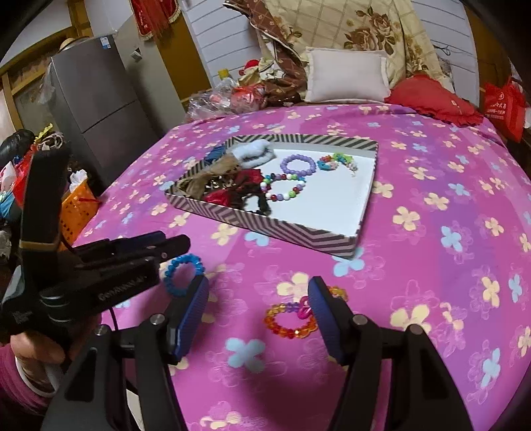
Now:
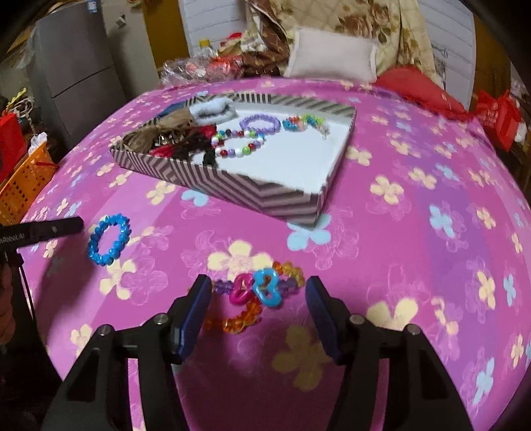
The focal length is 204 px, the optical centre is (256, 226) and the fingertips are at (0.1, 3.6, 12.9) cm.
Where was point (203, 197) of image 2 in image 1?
[264, 238]
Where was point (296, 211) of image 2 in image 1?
[339, 248]
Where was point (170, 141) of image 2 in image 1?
[221, 184]
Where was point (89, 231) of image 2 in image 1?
[161, 268]
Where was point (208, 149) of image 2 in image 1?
[259, 194]
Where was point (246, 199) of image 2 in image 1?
[300, 240]
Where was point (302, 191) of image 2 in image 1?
[343, 235]
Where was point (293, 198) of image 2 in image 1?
[336, 240]
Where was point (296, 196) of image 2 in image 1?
[339, 238]
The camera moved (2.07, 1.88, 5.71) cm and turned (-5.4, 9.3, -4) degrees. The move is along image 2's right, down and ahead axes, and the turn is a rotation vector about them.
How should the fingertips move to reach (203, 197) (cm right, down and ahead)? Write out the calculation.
Match in image 1: (264, 238)
Lens distortion: small
Without the rotation = (264, 238) rotated by (5.4, -9.3, 4) degrees = (231, 218)
Disparity in x = 231 - 203 = 28 px
Pixels from centre = 231 - 256 = -25 px
Depth = (focal length * move right - pixels from centre * move ahead) / disparity = (204 * 2.07 - (-25) * 5.71) / 28 = (422.28 - (-142.75)) / 28 = 565.03 / 28 = 20.2 cm
Right of the camera: about -5.4 cm
Down from the camera: about -3.0 cm
Offset = (right, down, depth) - fingertips = (-5.4, -3.0, 20.2) - (0.1, 3.6, 12.9) = (-5.5, -6.6, 7.3) cm
Between the fingers? no
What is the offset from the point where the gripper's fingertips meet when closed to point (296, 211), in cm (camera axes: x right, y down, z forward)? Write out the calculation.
Match in image 1: (339, 248)
Lens distortion: too large to triangulate
Depth: about 14.6 cm
Right of the camera = (x - centre x) * depth / focal length = (296 - 256) * 14.6 / 204 = 2.9 cm
Down from the camera = (y - centre y) * depth / focal length = (211 - 226) * 14.6 / 204 = -1.1 cm
Offset = (right, down, depth) - fingertips = (2.9, -1.1, 14.6) - (0.1, 3.6, 12.9) = (2.8, -4.7, 1.7) cm
Between the fingers? no
